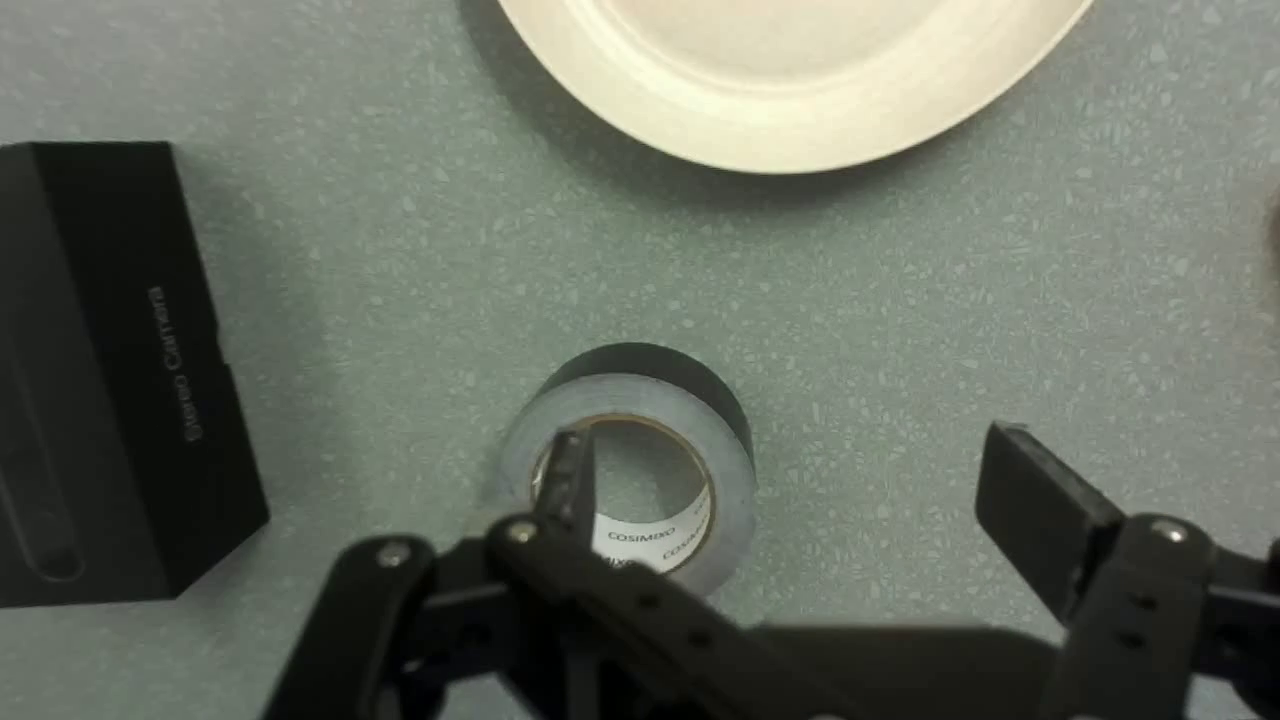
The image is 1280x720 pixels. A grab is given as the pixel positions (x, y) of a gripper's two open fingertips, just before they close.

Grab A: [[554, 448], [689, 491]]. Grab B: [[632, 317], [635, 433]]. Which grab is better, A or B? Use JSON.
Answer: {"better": "B", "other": "too_narrow"}

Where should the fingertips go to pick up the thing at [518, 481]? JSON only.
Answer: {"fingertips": [[679, 471], [777, 502]]}

